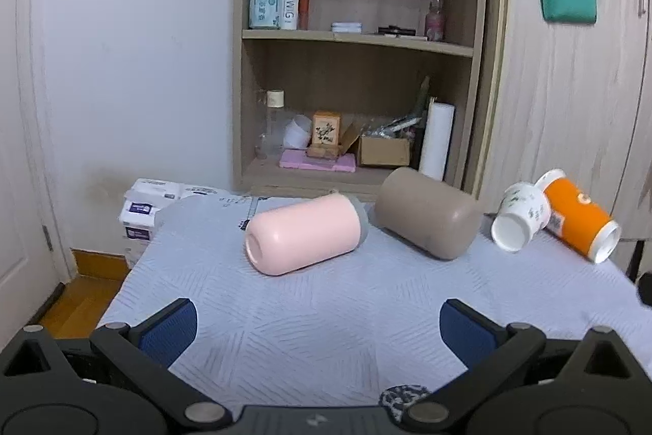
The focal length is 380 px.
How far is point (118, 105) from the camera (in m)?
1.111
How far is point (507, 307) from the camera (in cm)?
33.0
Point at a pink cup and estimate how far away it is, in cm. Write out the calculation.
Position in the image: (290, 237)
Edge pixels: (246, 251), (365, 213)
Size in pixels = √((365 − 246)² + (251 − 213)²) = 125 px
True size ≈ 12.4 cm
Depth = focal length × true size ÷ size in pixels = 380 × 12.4 ÷ 125 = 37.7 cm
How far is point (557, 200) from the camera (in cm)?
44.7
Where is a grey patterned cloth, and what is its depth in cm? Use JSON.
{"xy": [341, 330], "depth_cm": 29.9}
